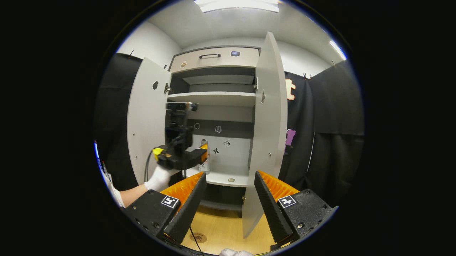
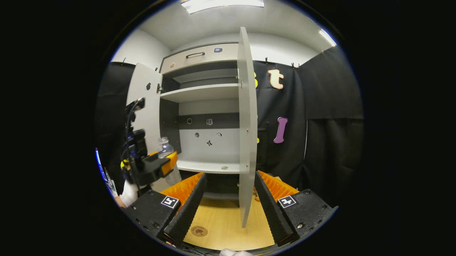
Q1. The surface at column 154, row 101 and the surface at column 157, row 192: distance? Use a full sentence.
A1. The distance separating the surface at column 154, row 101 and the surface at column 157, row 192 is roughly 57.5 centimetres.

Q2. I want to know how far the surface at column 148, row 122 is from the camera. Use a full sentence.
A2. From where the picture was taken, the surface at column 148, row 122 is about 42.0 centimetres away.

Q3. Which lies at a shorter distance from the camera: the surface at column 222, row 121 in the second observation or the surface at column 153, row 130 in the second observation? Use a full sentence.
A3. Of the two, the surface at column 222, row 121 in the second observation and the surface at column 153, row 130 in the second observation, the one nearest the camera is the surface at column 153, row 130 in the second observation.

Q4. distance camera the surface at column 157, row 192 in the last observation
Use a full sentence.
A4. The depth of the surface at column 157, row 192 in the last observation is 7.1 centimetres.

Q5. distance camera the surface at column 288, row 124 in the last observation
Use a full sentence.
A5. By my estimate, the surface at column 288, row 124 in the last observation is 95.2 centimetres from the camera.

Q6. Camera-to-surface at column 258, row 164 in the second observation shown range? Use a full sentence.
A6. The estimated depth of the surface at column 258, row 164 in the second observation shown from the camera is 100.5 centimetres.

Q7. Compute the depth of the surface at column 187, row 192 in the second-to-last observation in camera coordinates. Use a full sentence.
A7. The surface at column 187, row 192 in the second-to-last observation appears at a camera distance of 9.3 centimetres.

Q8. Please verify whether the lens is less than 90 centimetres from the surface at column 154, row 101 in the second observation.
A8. yes

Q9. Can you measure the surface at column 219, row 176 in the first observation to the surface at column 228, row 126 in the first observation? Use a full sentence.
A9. The vector from the surface at column 219, row 176 in the first observation to the surface at column 228, row 126 in the first observation has a length of 35.7 centimetres.

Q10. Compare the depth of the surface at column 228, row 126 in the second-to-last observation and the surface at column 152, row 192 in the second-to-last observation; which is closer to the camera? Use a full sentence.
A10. Looking at the surface at column 228, row 126 in the second-to-last observation and the surface at column 152, row 192 in the second-to-last observation, what sits nearer the lens is the surface at column 152, row 192 in the second-to-last observation.

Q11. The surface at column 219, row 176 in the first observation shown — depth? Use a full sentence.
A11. The surface at column 219, row 176 in the first observation shown sits 56.0 centimetres from the camera.

